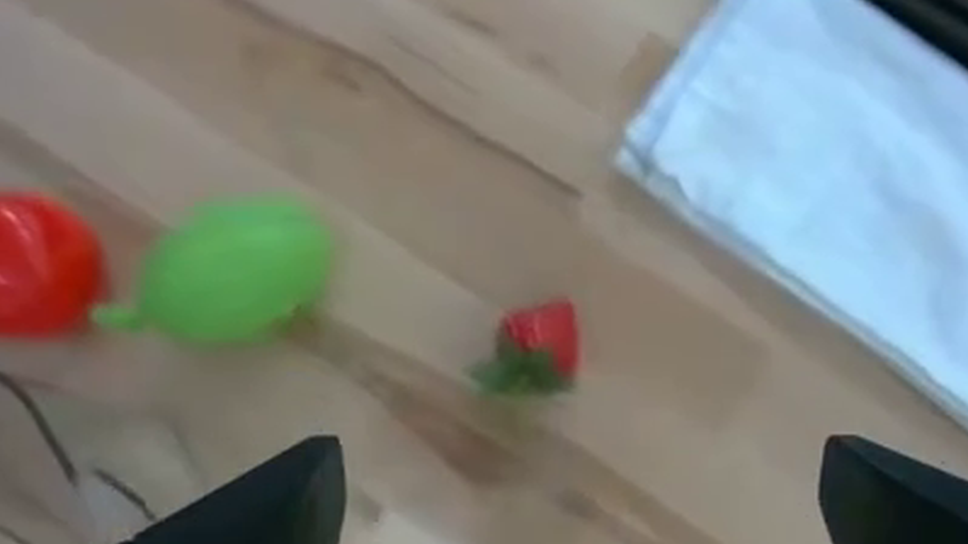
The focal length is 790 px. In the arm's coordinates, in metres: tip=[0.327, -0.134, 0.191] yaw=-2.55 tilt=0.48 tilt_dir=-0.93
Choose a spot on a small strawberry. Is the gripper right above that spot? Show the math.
Small strawberry: pixel (534, 346)
Where the gripper would land: (571, 446)
Offset right in the picture ≈ -0.013 m
Offset up in the picture ≈ 0.036 m
Picture right, in the arm's axes = (cos(yaw), sin(yaw)) = (cos(-2.55), sin(-2.55)) = (-0.830, -0.558)
Picture up, in the arm's axes = (-sin(yaw), cos(yaw)) = (0.558, -0.830)
Move = offset right × picture right + offset up × picture up = -0.013 × (-0.830, -0.558) + 0.036 × (0.558, -0.830) = (0.031, -0.023) m
Goal = tip + move = (0.327, -0.134) + (0.031, -0.023) = (0.358, -0.157) m
Distance to move = √(0.031² + (-0.023)²) = 0.039 m
Lined up (within 0.02 m)? 0.039 ≥ 0.02, so no
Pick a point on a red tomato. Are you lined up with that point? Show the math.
Red tomato: pixel (15, 263)
Where the gripper would land: (571, 446)
Offset right in the picture ≈ -0.194 m
Offset up in the picture ≈ 0.063 m
Picture right, in the arm's axes = (cos(yaw), sin(yaw)) = (cos(-2.55), sin(-2.55)) = (-0.830, -0.558)
Picture up, in the arm's axes = (-sin(yaw), cos(yaw)) = (0.558, -0.830)
Move = offset right × picture right + offset up × picture up = -0.194 × (-0.830, -0.558) + 0.063 × (0.558, -0.830) = (0.196, 0.056) m
Goal = tip + move = (0.327, -0.134) + (0.196, 0.056) = (0.523, -0.078) m
Distance to move = √(0.196² + 0.056²) = 0.204 m
Lined up (within 0.02 m)? 0.204 ≥ 0.02, so no
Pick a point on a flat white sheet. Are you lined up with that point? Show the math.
Flat white sheet: pixel (957, 217)
Where the gripper would land: (571, 446)
Offset right in the picture ≈ 0.153 m
Offset up in the picture ≈ 0.090 m
Picture right, in the arm's axes = (cos(yaw), sin(yaw)) = (cos(-2.55), sin(-2.55)) = (-0.830, -0.558)
Picture up, in the arm's axes = (-sin(yaw), cos(yaw)) = (0.558, -0.830)
Move = offset right × picture right + offset up × picture up = 0.153 × (-0.830, -0.558) + 0.090 × (0.558, -0.830) = (-0.077, -0.160) m
Goal = tip + move = (0.327, -0.134) + (-0.077, -0.160) = (0.250, -0.294) m
Distance to move = √((-0.077)² + (-0.160)²) = 0.178 m
Lined up (within 0.02 m)? 0.178 ≥ 0.02, so no
